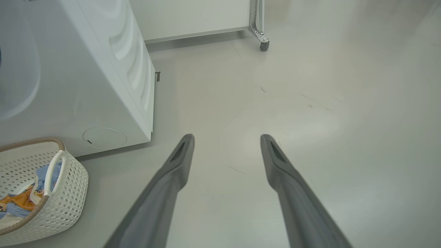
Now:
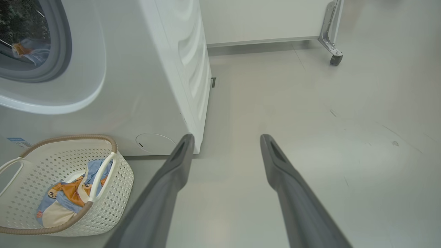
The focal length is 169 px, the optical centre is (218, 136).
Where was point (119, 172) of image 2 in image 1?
[71, 170]
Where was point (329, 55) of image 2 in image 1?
[258, 43]
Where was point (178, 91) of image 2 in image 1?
[116, 83]
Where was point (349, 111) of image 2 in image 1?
[277, 87]
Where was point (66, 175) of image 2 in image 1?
[13, 189]
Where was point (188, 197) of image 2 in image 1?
[146, 181]
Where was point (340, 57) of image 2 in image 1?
[267, 43]
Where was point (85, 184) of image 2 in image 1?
[37, 191]
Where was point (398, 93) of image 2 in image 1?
[313, 69]
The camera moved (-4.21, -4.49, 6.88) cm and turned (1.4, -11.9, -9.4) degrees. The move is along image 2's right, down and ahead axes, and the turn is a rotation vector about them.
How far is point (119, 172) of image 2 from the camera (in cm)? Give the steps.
In image 1: (71, 170)
Lens distortion: small
Without the rotation = (71, 170) rotated by (-1.4, 11.9, 9.4) degrees = (120, 151)
Disparity in y = 151 - 172 = -21 px
Pixels from centre = 151 - 136 = 15 px
Depth = (focal length × move down - pixels from centre × move ahead) / disparity = (169 × (-4.49) - 15 × 6.88) / (-21) = (-758.81 - 103.2) / (-21) = -862.01 / (-21) = 41.0 cm
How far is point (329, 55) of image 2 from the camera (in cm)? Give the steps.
In image 1: (258, 43)
Lens distortion: small
Without the rotation = (258, 43) rotated by (-1.4, 11.9, 9.4) degrees = (313, 52)
Disparity in x = 313 - 329 = -16 px
Pixels from centre = 313 - 218 = 95 px
Depth = (focal length × move right - pixels from centre × move ahead) / disparity = (169 × (-4.21) - 95 × 6.88) / (-16) = (-711.49 - 653.6) / (-16) = -1365.09 / (-16) = 85.3 cm
